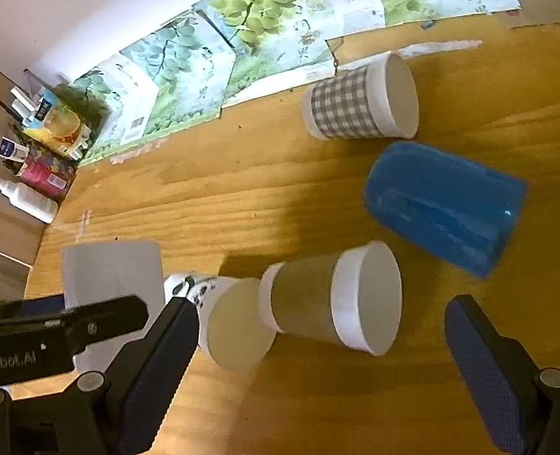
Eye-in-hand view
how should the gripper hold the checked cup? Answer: gently, so it doesn't get crushed
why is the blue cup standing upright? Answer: it isn't upright, the blue cup is lying on its side.
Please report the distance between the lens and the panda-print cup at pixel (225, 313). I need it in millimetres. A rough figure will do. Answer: About 260 mm.
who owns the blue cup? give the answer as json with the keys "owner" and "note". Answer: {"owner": null, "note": "can't tell from the photo"}
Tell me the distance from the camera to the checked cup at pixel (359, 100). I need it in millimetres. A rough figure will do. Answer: About 273 mm.
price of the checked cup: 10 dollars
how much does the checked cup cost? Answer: 10 dollars
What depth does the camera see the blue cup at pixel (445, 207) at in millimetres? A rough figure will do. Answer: About 215 mm.
